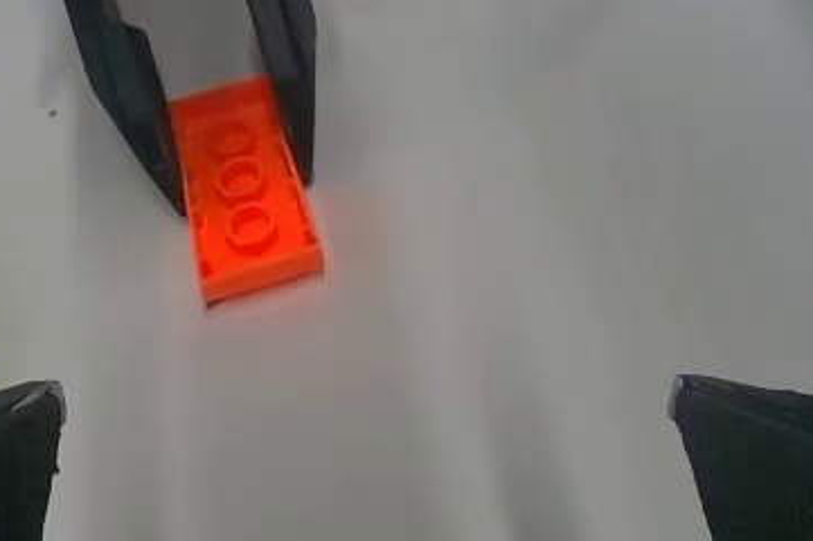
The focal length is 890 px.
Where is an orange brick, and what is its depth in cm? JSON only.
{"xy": [255, 233], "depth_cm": 22.4}
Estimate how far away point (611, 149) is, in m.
0.222
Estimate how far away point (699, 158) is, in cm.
21.6
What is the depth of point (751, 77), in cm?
22.5
